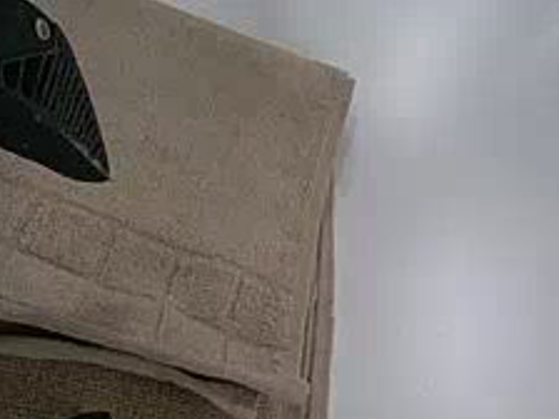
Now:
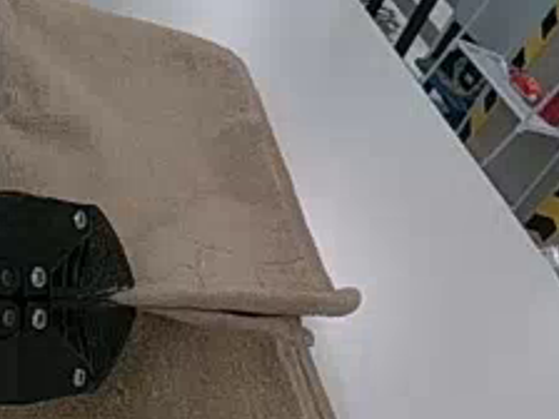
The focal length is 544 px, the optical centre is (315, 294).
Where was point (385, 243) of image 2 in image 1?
out of view
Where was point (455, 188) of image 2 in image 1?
out of view
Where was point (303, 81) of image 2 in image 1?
[493, 256]
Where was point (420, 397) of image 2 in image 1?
out of view
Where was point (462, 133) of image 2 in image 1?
out of view
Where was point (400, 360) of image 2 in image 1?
out of view
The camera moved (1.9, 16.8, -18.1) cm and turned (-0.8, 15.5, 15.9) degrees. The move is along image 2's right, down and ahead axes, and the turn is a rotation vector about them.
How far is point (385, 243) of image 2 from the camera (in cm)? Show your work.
Match in image 1: out of view, so can't triangulate
Depth ~ 42.8 cm
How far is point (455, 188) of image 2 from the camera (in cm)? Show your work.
Match in image 1: out of view, so can't triangulate
Depth ~ 54.2 cm
